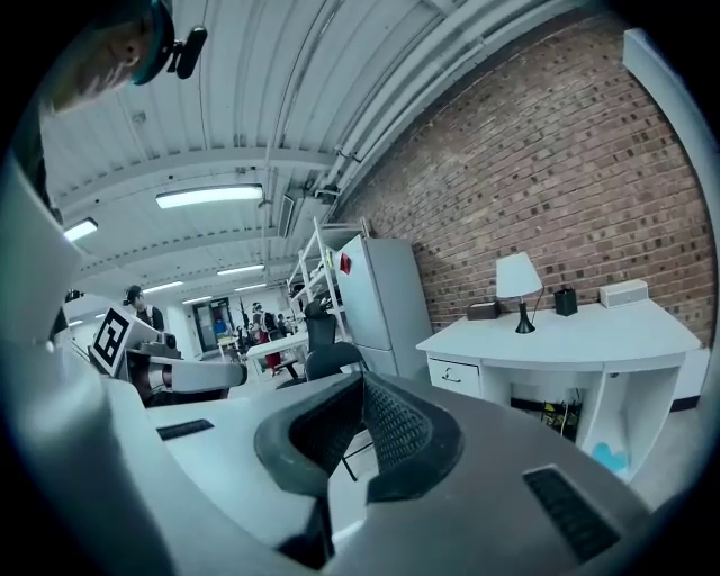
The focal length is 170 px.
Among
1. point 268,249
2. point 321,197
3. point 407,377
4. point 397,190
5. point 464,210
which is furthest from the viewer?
point 268,249

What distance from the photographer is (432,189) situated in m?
1.230

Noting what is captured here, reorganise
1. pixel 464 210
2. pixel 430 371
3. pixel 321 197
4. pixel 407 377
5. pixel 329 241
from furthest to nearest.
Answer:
pixel 321 197
pixel 329 241
pixel 407 377
pixel 464 210
pixel 430 371

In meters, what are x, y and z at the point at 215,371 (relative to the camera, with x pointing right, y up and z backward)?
(-0.148, -0.083, -0.127)

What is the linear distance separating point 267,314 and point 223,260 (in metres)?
2.269

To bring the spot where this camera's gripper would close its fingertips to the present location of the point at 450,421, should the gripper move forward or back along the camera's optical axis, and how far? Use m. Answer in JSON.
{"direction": "back", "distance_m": 0.056}

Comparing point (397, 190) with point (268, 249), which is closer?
point (397, 190)

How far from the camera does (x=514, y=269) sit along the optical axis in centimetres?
58.7

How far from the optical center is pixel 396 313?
1239mm

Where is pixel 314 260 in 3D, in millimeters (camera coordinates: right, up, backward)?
(-752, 444, -2520)

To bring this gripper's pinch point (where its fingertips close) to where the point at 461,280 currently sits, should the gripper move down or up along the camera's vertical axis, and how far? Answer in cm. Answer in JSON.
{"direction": "up", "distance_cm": 12.0}

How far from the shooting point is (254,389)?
2360 millimetres

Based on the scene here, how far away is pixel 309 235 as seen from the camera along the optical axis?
3349 millimetres

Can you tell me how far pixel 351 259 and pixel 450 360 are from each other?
3.146ft

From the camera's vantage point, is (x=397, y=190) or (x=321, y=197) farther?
(x=321, y=197)

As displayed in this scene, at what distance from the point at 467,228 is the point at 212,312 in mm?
6271

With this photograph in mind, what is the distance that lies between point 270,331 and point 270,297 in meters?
1.598

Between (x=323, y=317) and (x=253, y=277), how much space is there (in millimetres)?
3742

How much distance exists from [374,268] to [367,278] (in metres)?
0.088

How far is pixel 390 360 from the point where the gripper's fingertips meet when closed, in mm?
1158

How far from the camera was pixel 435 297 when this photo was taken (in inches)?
56.36

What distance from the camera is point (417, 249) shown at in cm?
150.2

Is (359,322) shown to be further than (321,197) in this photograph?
No

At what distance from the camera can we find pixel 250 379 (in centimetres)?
276.9

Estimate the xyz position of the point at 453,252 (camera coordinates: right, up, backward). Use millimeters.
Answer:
(703, 287, -1214)

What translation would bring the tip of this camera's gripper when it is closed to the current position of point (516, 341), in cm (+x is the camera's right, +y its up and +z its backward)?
(67.6, -17.5, -46.7)

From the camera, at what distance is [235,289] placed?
12.923 feet
